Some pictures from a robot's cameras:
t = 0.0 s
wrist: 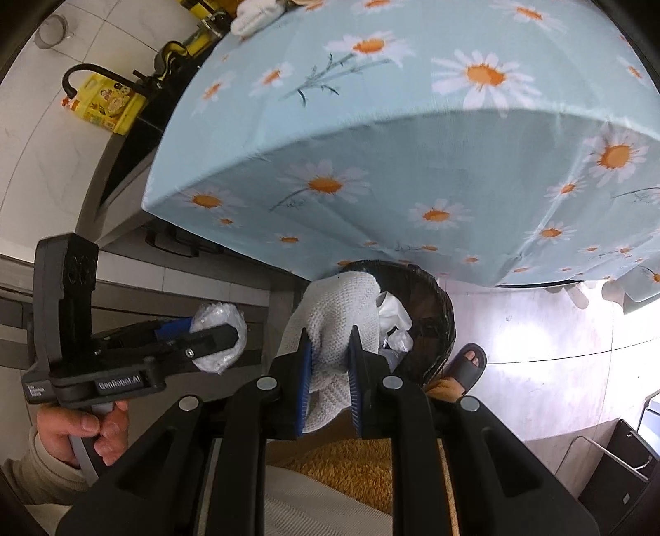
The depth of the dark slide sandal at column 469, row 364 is 71.3 centimeters.
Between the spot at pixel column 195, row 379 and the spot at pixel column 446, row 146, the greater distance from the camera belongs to the spot at pixel column 195, row 379.
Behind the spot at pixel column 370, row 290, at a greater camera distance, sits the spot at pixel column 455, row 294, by 69.2 centimeters.
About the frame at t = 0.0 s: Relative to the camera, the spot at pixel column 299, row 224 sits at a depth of 25.4 centimeters.
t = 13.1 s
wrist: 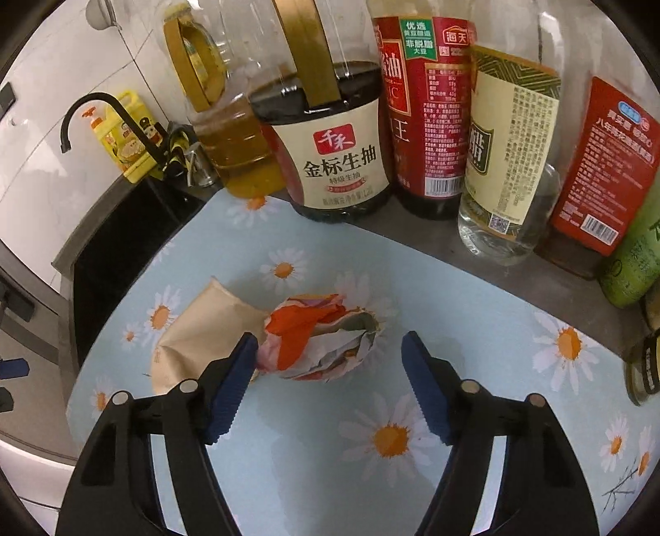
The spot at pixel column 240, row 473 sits 11.7 centimeters from the camera.
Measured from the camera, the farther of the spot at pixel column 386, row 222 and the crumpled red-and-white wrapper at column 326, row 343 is the spot at pixel column 386, row 222.
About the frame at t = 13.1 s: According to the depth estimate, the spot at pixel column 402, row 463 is 10.5 centimeters from the camera.
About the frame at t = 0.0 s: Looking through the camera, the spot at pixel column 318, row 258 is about 39.7 centimeters away.
